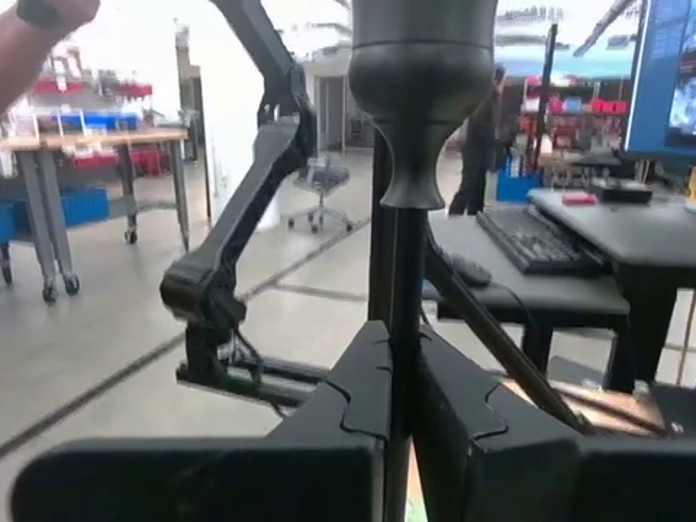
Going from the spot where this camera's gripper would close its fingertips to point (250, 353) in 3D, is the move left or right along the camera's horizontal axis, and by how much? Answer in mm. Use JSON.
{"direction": "left", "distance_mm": 143}

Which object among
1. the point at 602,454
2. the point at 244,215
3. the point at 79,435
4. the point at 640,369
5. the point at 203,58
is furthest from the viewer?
the point at 203,58

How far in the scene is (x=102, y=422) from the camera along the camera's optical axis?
1.829 metres

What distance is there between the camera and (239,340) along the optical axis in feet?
2.070

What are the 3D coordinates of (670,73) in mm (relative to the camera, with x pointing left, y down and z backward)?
(-676, -393, -973)

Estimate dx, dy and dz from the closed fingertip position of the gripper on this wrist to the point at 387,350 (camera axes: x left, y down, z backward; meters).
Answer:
(0.004, -0.002, 0.020)

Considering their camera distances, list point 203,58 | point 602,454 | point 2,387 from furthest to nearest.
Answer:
point 203,58 > point 2,387 > point 602,454

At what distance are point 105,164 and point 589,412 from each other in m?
4.182

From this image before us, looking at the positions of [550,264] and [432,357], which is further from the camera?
[550,264]

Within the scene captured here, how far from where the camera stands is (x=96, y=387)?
2045mm

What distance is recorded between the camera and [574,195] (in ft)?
3.873

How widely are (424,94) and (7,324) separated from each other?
3.194 m

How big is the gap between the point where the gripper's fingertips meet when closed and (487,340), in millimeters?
381

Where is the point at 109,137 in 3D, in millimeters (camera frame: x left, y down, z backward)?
(1611, -838, -3182)

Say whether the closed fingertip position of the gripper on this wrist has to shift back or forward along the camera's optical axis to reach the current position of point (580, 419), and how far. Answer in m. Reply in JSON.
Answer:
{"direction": "forward", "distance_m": 0.354}

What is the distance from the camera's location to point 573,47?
4.348 m

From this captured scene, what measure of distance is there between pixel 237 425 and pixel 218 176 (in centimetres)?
303.5

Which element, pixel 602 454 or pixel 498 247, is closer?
pixel 602 454

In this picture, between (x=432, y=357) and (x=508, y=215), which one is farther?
(x=508, y=215)

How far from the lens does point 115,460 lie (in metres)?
0.035

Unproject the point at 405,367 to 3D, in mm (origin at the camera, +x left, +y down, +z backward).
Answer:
(-11, 20, -90)

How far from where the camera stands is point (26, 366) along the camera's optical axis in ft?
7.254

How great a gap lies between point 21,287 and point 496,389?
12.334 feet

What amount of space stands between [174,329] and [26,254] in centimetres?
203.9

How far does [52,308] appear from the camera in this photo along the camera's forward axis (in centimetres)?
282.6

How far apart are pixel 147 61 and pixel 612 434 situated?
481.6cm

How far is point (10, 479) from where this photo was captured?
1.559 m
